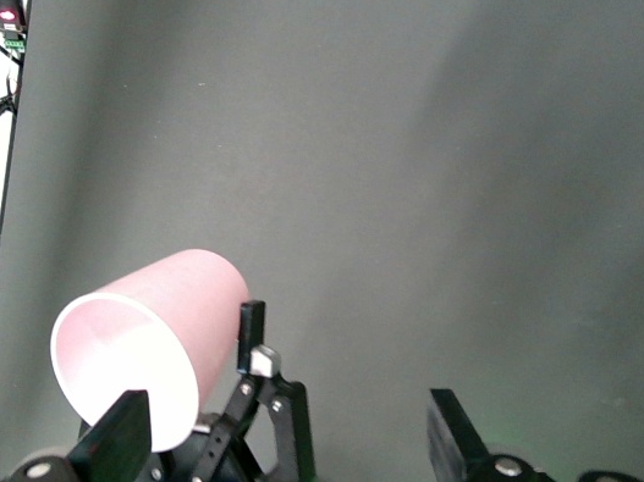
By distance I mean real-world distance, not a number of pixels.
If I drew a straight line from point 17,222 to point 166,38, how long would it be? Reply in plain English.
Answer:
Approximately 39.7 centimeters.
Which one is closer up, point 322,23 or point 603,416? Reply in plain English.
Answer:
Point 322,23.
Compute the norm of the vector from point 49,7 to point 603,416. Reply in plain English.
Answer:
About 95.0 centimeters apart.
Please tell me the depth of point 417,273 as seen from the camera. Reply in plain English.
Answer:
The depth is 65.7 centimeters.
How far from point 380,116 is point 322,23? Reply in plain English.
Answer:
Looks like 12.8 centimeters.
